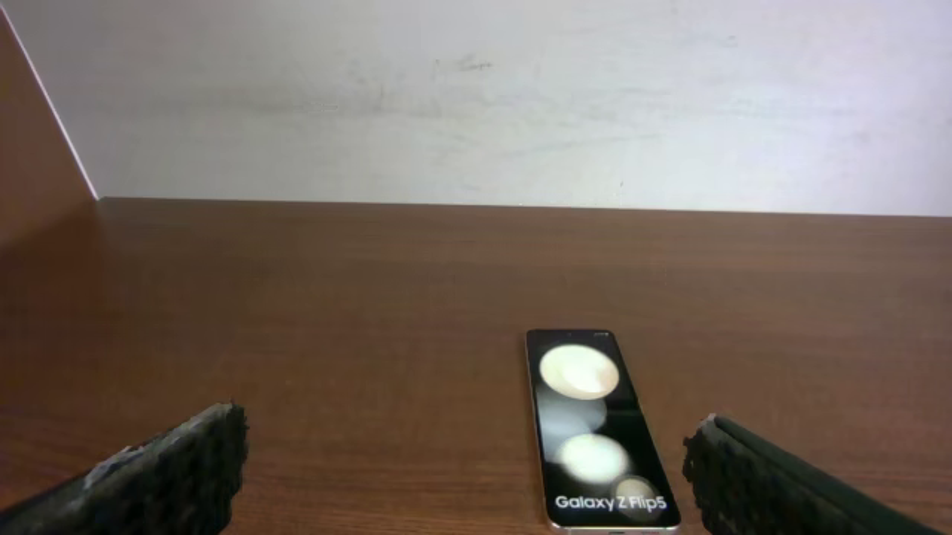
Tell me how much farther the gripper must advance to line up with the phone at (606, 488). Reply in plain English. 4.5 inches in the pointing direction.
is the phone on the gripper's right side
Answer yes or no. yes
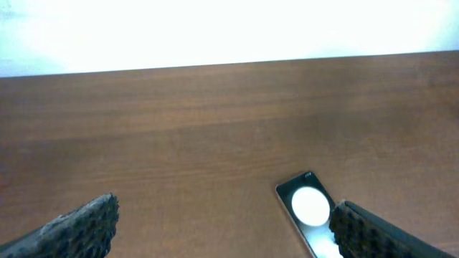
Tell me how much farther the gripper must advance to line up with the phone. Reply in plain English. 7.6 inches in the pointing direction.
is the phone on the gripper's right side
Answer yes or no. yes
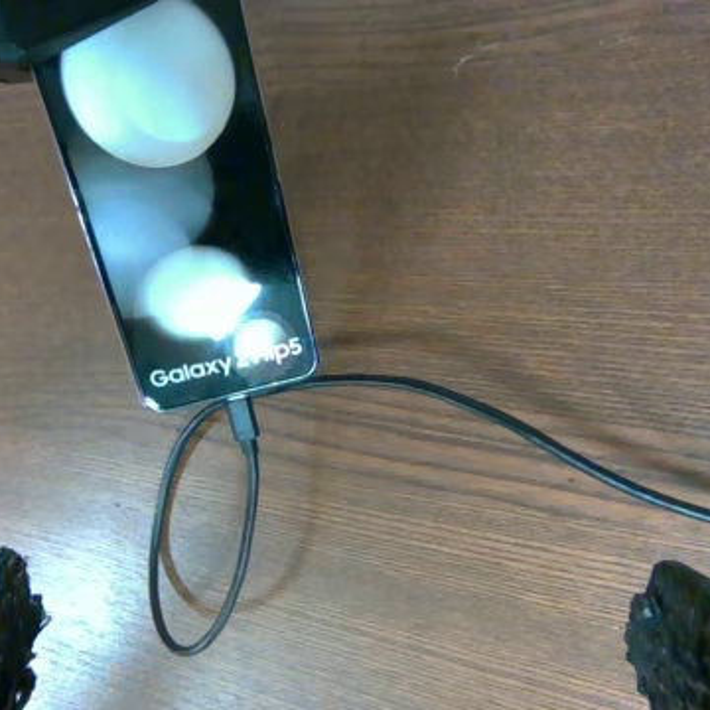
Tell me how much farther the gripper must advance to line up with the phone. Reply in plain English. 5.6 inches in the pointing direction.
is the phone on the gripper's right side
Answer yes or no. no
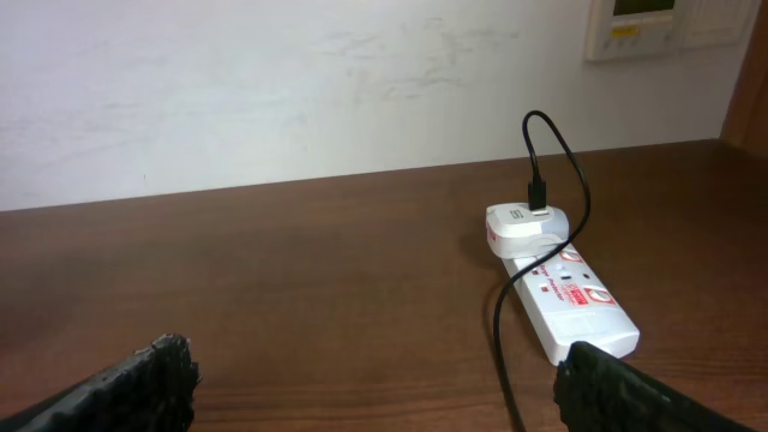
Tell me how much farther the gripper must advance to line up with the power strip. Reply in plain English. 6.5 inches in the pointing direction.
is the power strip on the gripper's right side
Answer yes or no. yes
